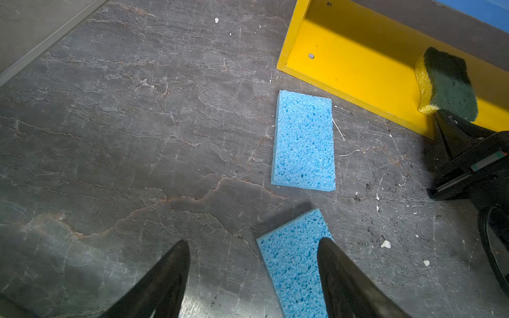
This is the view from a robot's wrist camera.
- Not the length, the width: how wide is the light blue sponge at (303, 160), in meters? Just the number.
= 0.077
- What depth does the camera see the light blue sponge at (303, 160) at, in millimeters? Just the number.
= 218
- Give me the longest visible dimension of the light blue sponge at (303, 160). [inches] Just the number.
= 4.8
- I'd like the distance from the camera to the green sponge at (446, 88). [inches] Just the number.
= 10.1
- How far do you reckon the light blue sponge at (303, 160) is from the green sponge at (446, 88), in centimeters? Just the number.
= 24.2
